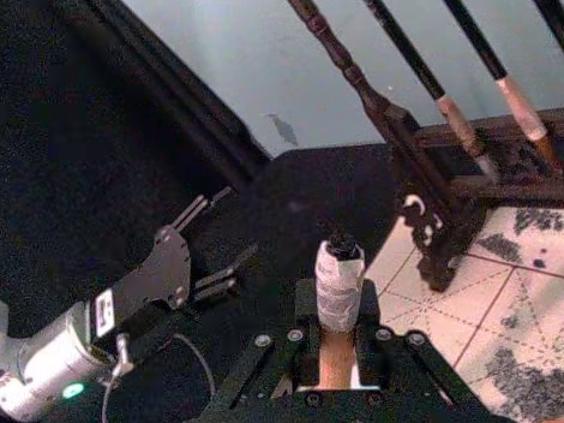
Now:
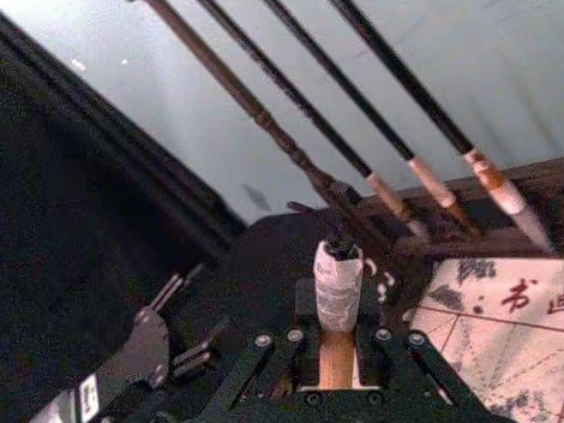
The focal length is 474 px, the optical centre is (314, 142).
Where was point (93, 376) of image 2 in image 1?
[109, 291]
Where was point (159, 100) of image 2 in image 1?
[189, 15]
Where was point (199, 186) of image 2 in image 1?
[225, 113]
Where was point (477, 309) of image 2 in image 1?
[537, 263]
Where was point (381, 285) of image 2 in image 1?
[428, 227]
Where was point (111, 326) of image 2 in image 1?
[128, 244]
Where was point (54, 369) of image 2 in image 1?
[72, 280]
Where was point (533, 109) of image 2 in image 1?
out of view
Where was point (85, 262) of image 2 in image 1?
[105, 179]
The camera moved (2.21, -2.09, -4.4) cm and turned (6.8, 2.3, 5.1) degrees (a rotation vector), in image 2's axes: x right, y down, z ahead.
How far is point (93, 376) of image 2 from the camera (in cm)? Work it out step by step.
In image 1: (109, 291)
Lens distortion: small
With the camera's turn undone = (109, 291) rotated by (-6.8, -2.3, -5.1) degrees = (93, 379)
Disparity in y = 379 - 376 = 3 px, too small to triangulate
Depth ≈ 39.5 cm
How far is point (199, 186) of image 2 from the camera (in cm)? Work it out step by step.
In image 1: (225, 113)
Lens distortion: small
With the camera's turn undone = (225, 113) rotated by (-6.8, -2.3, -5.1) degrees = (205, 178)
Disparity in y = 178 - 186 = -8 px, too small to triangulate
Depth ≈ 95.3 cm
